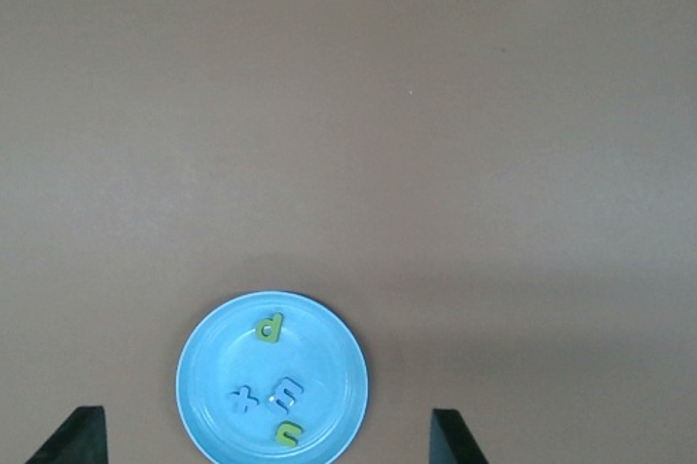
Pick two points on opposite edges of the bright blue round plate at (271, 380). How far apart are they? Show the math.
True size ≈ 19.9 cm
Edge pixels: (176, 386), (366, 386)
Size in the image = 366 - 176 = 190 px
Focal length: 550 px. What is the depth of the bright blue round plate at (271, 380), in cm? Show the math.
Depth = focal length * true size / size in the image = 550 * 19.9 / 190 = 57.6 cm
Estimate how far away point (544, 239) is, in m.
0.595
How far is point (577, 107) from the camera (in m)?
0.598
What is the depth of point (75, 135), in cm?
60.2
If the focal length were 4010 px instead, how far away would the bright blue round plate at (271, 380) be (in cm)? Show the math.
Depth = focal length * true size / size in the image = 4010 * 19.9 / 190 = 420.0 cm
